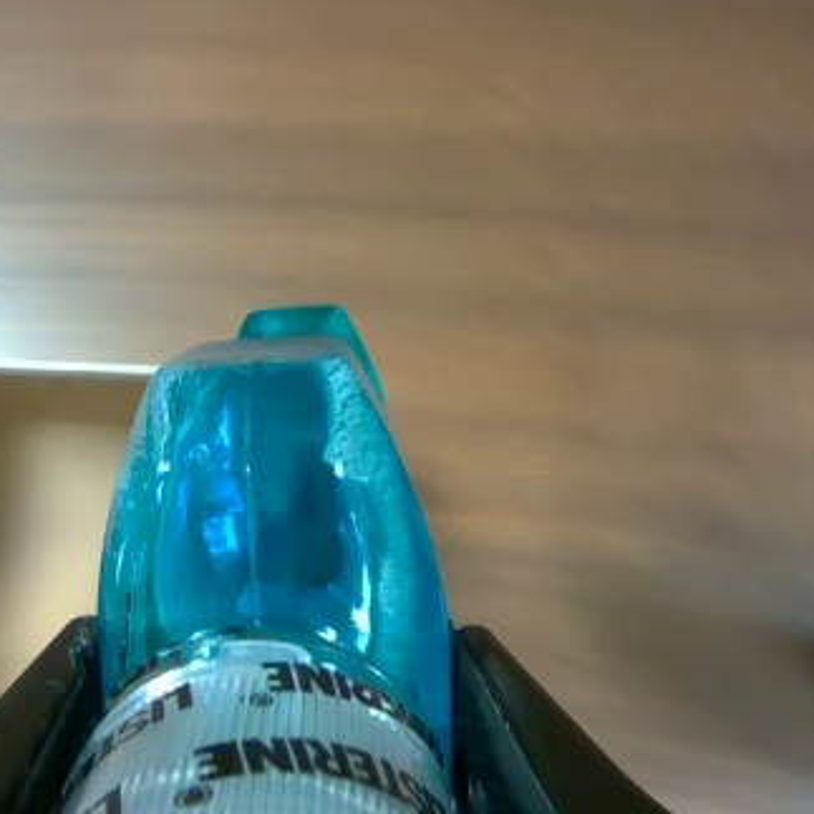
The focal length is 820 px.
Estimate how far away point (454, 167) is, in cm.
41.0
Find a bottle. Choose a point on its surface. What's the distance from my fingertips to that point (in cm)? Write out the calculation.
Where the fingertips would meet: pixel (298, 658), depth ≈ 9.5 cm
Bottle: pixel (275, 628), depth ≈ 7.6 cm
Ahead = object depth - fingertip depth = 7.6 - 9.5 = -1.9 cm
Right of the fingertips ≈ -0.2 cm
Down from the fingertips ≈ -1.0 cm
Total distance = √(ahead² + right² + down²) = √((-1.9)² + (-0.2)² + (-1.0)²) = 2.2 cm
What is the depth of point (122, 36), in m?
0.461
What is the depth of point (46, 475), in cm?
39.2
